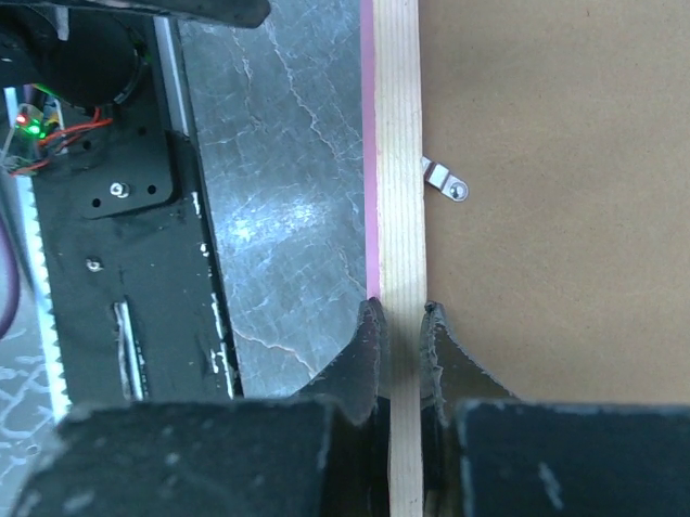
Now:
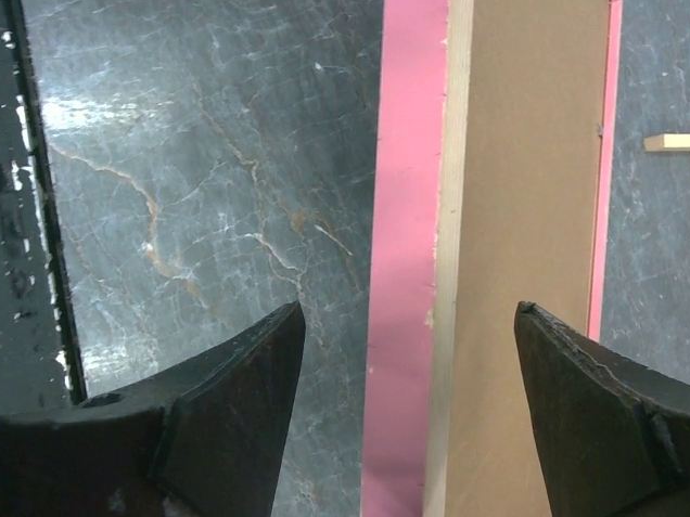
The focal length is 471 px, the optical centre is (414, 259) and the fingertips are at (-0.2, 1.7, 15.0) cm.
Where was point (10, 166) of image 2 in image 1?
[210, 353]
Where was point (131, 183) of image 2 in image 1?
[295, 356]
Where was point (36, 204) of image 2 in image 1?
[228, 381]
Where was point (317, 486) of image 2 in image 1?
out of view
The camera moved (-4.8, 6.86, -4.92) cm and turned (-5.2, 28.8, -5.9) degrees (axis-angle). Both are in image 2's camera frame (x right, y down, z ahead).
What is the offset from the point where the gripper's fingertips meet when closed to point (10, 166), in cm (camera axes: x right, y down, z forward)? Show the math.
In image 1: (210, 353)
Lens distortion: small
Corrected for the turn = (210, 353) rotated by (5.2, -28.8, 5.9) degrees = (-198, 296)
Parallax in x = -198 - 10 = -208 px
Pixels from centre = -198 - 414 = -612 px
Depth = (focal length · move right - pixels from centre · move ahead) / parallax = (471 · (-4.8) - (-612) · (-4.92)) / (-208) = (-2260.8 - 3011.04) / (-208) = -5271.84 / (-208) = 25.3 cm
Right of the camera ≈ -22.0 cm
Down from the camera ≈ -5.1 cm
Offset = (right, down, depth) - fingertips = (-22.0, -5.1, 25.3) - (-0.2, 1.7, 15.0) = (-21.8, -6.8, 10.3) cm
Is that point where the fingertips would close? no
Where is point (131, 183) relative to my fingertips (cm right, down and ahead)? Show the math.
In image 1: (295, 356)
Lens distortion: small
Corrected for the turn = (295, 356) rotated by (5.2, -28.8, 5.9) degrees = (-31, 304)
Parallax in x = -31 - 131 = -162 px
Pixels from centre = -31 - 414 = -445 px
Depth = (focal length · move right - pixels from centre · move ahead) / parallax = (471 · (-4.8) - (-445) · (-4.92)) / (-162) = (-2260.8 - 2189.4) / (-162) = -4450.2 / (-162) = 27.5 cm
Right of the camera ≈ -16.7 cm
Down from the camera ≈ -4.5 cm
Offset = (right, down, depth) - fingertips = (-16.7, -4.5, 27.5) - (-0.2, 1.7, 15.0) = (-16.5, -6.2, 12.5) cm
Is that point where the fingertips would close? no
